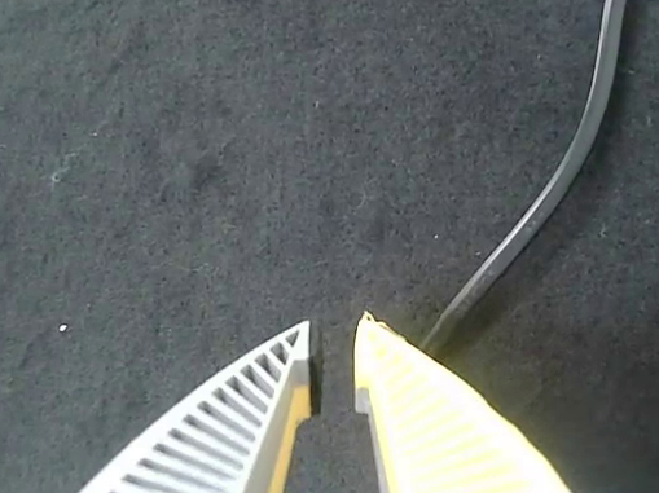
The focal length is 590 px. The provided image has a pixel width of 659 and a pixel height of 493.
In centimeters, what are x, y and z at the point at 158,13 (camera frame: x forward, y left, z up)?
(20.5, 5.9, 8.0)

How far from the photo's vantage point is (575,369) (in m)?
0.14

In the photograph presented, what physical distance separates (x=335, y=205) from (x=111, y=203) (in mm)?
75

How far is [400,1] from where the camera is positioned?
0.18m

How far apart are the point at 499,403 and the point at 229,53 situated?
0.440 ft

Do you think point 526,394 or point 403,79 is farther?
point 403,79

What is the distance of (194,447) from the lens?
9.5cm

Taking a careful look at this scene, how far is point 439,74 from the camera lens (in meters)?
0.17

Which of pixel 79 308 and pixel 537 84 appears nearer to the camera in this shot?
pixel 537 84

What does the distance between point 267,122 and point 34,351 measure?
0.10 metres

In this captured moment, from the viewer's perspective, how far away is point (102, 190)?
0.19m

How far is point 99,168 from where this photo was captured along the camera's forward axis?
0.20 m

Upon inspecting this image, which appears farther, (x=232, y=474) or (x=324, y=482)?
(x=324, y=482)

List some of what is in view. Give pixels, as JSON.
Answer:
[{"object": "black cord", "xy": [552, 188]}]

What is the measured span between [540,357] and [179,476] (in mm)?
93

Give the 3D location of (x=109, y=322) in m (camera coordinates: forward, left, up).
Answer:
(0.182, 0.067, -0.023)

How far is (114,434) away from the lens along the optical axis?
6.81 inches

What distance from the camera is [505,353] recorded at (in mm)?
146
